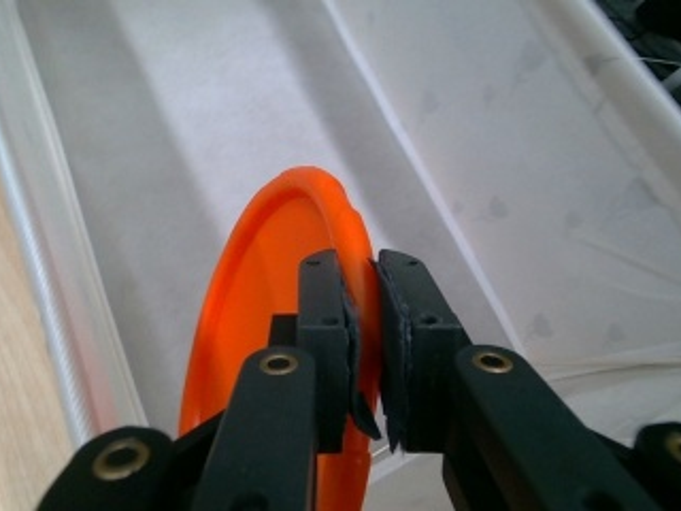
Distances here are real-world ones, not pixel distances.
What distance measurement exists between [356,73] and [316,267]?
350mm

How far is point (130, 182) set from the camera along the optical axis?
13.02 inches

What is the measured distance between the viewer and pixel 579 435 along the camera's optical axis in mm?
58

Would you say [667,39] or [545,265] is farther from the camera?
[667,39]

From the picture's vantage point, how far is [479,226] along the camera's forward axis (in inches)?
14.46

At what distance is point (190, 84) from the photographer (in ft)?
1.217

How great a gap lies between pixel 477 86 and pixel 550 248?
121mm

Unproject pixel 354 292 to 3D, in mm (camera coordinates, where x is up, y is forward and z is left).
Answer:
(-8, 105, -3)

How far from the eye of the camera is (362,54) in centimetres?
42.1

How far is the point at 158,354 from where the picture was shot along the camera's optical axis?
0.973ft

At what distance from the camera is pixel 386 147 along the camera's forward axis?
39.9 centimetres

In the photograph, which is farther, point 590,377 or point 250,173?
point 250,173

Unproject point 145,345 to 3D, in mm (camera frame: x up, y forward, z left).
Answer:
(-59, 296, 127)

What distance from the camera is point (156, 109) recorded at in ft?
1.167

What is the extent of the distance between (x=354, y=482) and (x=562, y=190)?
25.6cm

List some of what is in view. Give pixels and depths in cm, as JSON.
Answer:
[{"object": "orange plate", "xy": [264, 277], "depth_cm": 20.8}]

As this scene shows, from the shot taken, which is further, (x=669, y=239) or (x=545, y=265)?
(x=545, y=265)

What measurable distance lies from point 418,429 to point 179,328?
0.255 meters
